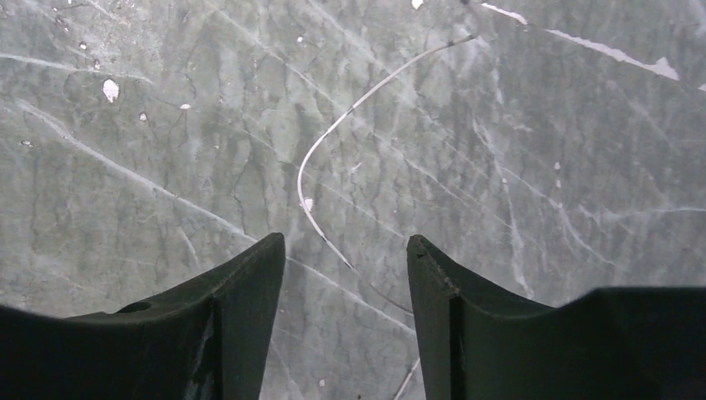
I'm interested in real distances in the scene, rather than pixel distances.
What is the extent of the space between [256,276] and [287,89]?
0.09m

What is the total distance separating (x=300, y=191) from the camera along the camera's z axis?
17.4 centimetres

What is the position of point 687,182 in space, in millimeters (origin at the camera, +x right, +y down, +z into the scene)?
(217, -10, 237)

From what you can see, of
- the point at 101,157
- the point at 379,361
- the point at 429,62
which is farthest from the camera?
the point at 379,361

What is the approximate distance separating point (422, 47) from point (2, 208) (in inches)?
7.70

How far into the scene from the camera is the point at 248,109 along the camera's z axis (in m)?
0.16

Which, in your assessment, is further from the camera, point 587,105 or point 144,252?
point 587,105

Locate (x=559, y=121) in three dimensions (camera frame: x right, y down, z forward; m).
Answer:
(0.114, -0.044, 0.205)

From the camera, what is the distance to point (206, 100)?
6.21 inches

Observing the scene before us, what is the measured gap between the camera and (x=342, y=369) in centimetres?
19.6

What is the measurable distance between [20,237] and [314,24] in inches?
6.06

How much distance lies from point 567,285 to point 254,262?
0.20 m

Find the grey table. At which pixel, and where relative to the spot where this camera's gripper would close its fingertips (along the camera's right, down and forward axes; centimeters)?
(126, 167), offset (-9.5, -3.2, 0.5)

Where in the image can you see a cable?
(300,179)

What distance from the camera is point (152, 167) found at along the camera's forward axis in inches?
6.17

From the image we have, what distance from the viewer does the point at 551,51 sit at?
0.20 m

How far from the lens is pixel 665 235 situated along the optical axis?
23.9 cm

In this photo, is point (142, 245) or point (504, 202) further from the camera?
point (504, 202)

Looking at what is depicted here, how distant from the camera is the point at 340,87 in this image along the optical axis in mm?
171
